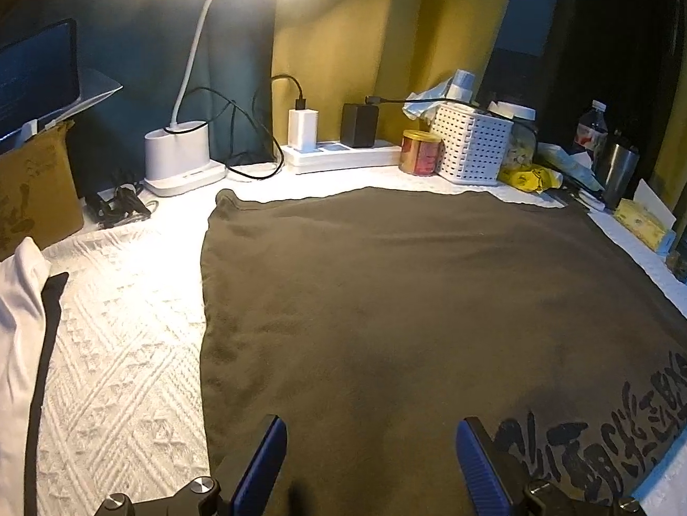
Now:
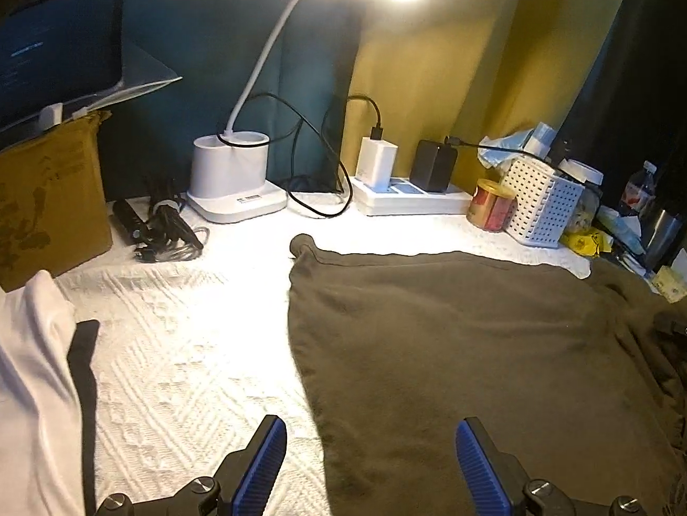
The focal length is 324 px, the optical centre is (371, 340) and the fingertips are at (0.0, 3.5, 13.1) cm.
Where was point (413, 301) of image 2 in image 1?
[328, 234]
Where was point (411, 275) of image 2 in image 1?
[324, 211]
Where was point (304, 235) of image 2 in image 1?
[226, 189]
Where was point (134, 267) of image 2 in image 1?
[96, 233]
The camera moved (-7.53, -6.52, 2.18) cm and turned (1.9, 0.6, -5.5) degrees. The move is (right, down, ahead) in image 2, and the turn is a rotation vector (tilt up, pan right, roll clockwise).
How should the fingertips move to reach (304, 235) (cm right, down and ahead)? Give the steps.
In image 1: (226, 189)
Lens distortion: too large to triangulate
Depth by eye ~ 24.8 cm
Right of the camera ~ -5.4 cm
Down from the camera ~ -8.5 cm
From the fingertips = (right, down, depth) - fingertips = (-5.4, -8.5, 24.8) - (0.0, 3.5, 13.1) = (-5.4, -12.0, 11.7) cm
Is that point where the fingertips would close? no
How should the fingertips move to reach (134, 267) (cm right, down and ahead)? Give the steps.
In image 1: (96, 233)
Lens distortion: too large to triangulate
Depth by eye ~ 19.1 cm
Right of the camera ~ -17.9 cm
Down from the camera ~ -5.5 cm
From the fingertips = (right, down, depth) - fingertips = (-17.9, -5.5, 19.1) - (0.0, 3.5, 13.1) = (-17.9, -9.0, 6.0) cm
Is that point where the fingertips would close? no
